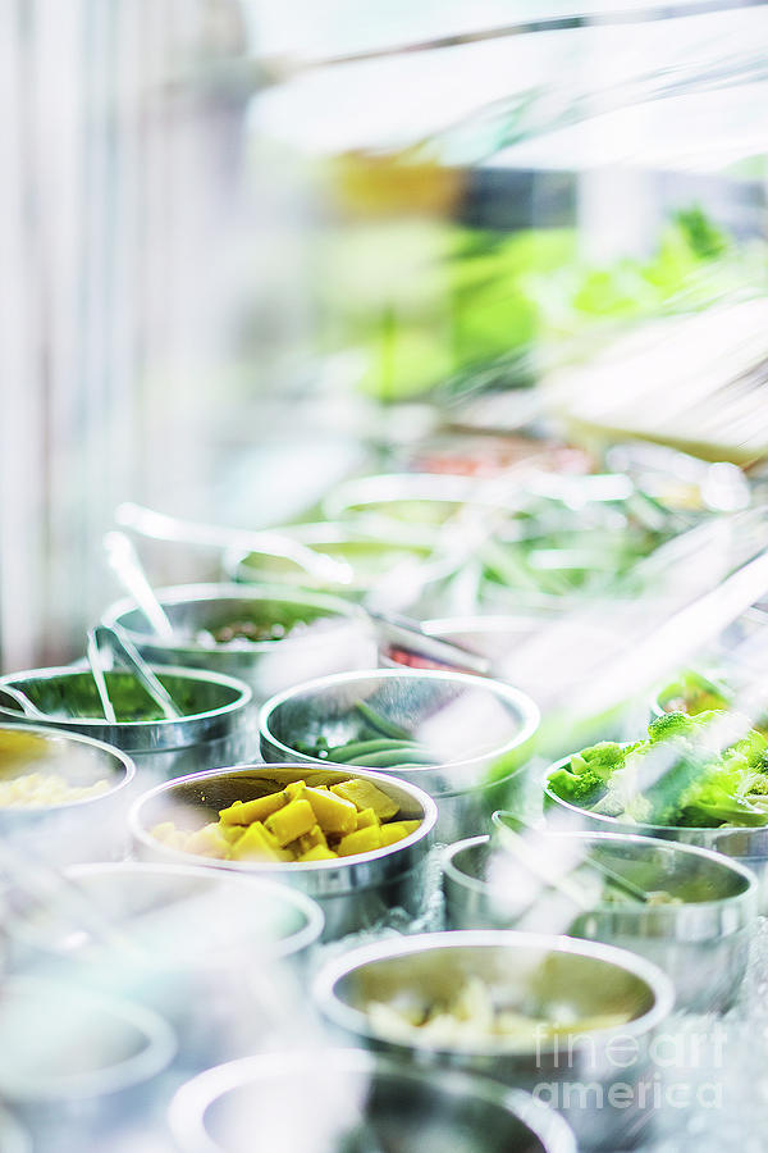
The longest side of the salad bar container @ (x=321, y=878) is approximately 0.15 m.
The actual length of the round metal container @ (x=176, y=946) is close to 0.14 m.
